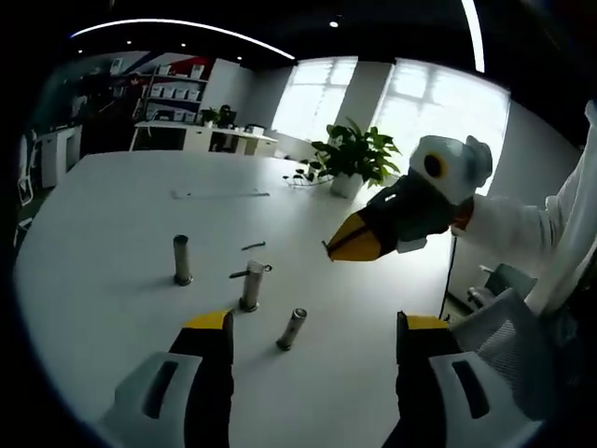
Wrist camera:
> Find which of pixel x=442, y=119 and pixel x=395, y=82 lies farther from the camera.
pixel x=395, y=82
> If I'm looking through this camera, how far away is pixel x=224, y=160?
~33.0 in
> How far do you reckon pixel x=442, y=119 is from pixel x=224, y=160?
~99.2 in
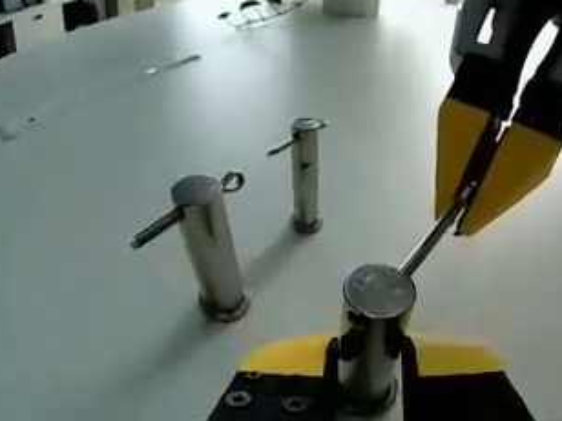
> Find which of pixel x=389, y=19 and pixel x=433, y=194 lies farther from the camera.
pixel x=389, y=19
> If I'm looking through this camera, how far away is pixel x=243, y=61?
~19.0 in
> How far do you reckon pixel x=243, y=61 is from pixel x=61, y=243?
~14.0 in
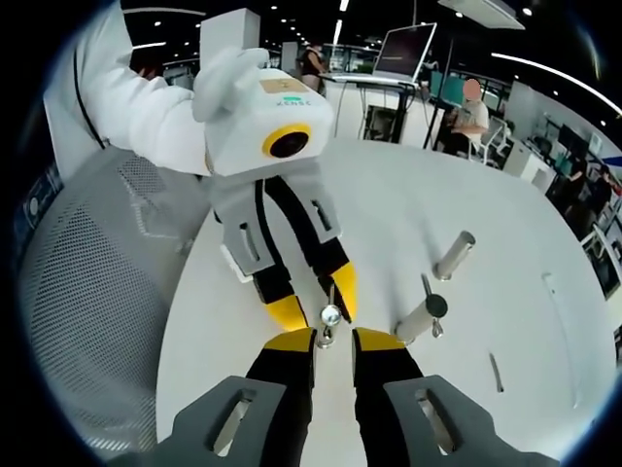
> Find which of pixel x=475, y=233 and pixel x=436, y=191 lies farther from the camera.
pixel x=436, y=191
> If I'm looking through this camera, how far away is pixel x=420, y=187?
~13.6 in
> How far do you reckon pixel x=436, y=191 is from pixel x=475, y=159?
~83.4 in
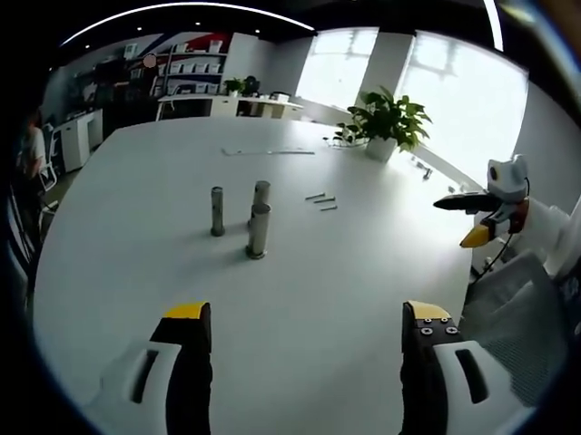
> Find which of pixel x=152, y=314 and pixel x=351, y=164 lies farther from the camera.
pixel x=351, y=164
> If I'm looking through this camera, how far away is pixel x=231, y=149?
~18.5 in
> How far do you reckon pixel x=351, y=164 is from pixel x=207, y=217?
~20.3 in
